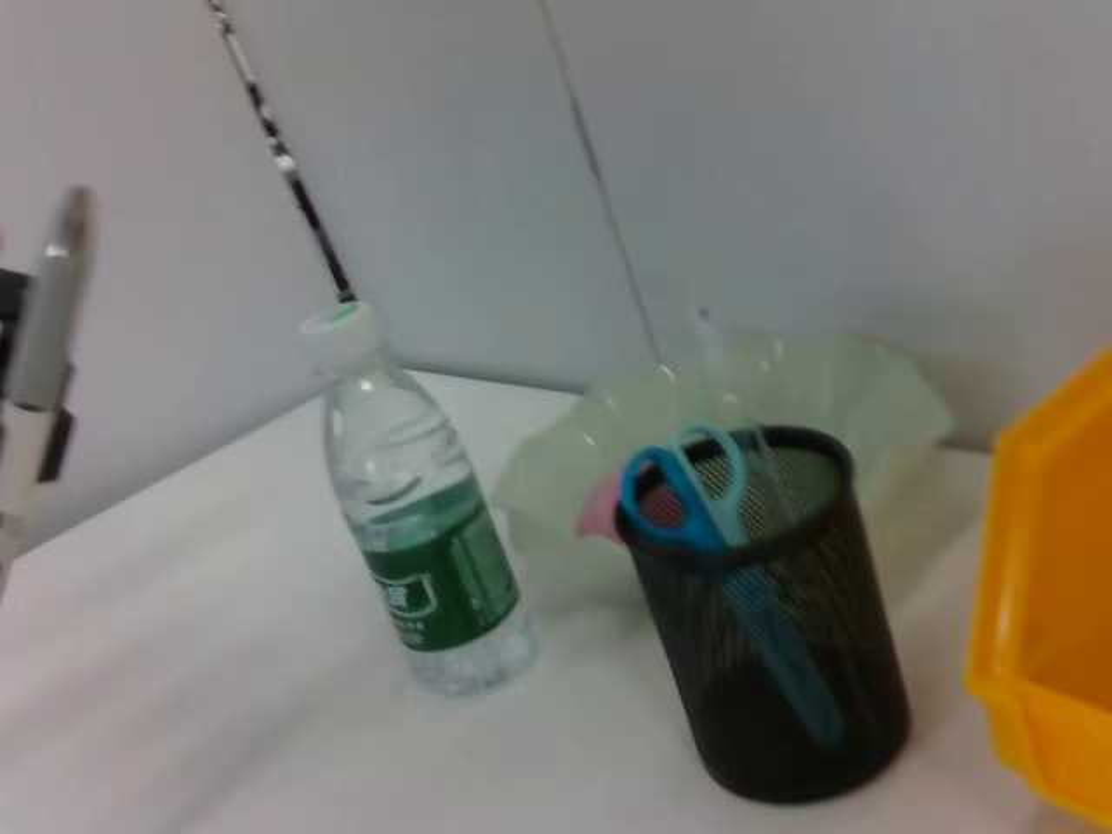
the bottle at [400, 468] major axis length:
18 centimeters.
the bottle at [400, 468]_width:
6 centimeters.
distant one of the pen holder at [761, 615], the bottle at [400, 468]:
The bottle.
